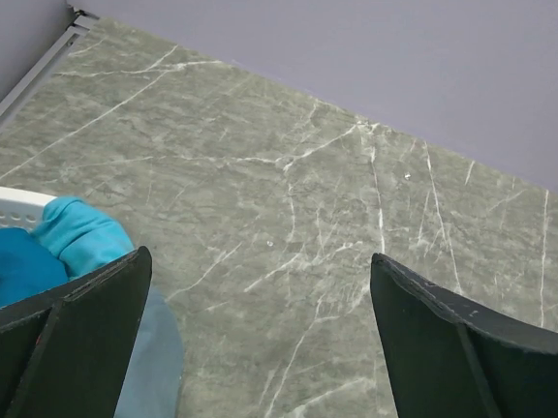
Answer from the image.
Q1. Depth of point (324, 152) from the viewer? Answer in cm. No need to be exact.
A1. 54 centimeters

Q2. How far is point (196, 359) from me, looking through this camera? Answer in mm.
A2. 356 millimeters

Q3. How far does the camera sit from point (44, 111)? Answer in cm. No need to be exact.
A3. 44 centimeters

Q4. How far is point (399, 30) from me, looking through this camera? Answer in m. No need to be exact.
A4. 0.49 meters

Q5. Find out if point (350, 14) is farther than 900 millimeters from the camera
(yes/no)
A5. no

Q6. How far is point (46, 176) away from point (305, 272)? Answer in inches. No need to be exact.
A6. 12 inches

